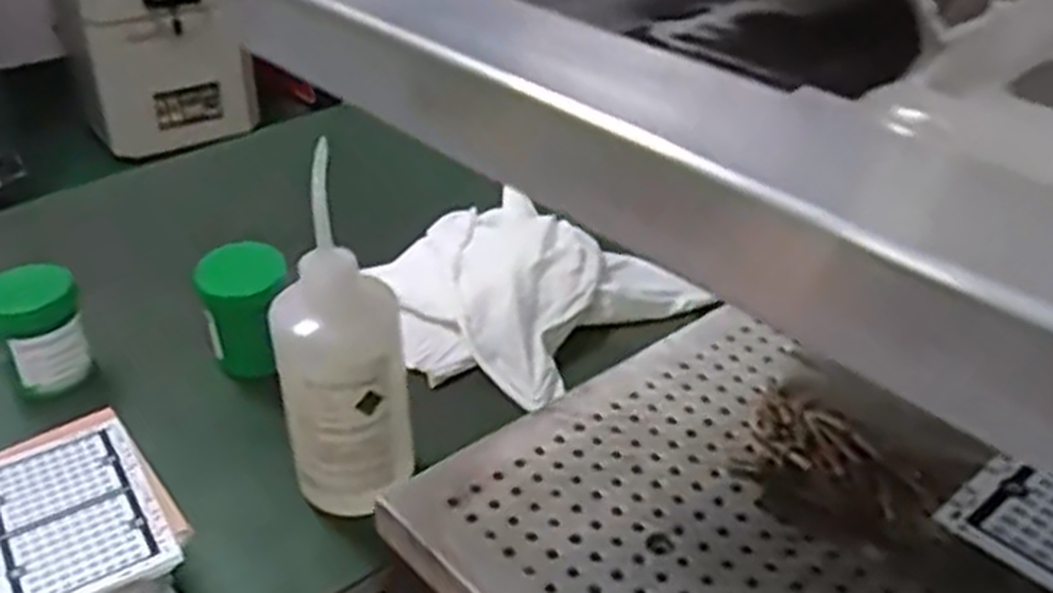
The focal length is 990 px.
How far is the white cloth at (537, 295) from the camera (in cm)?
78.6
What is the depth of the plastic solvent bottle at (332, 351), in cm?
57.7
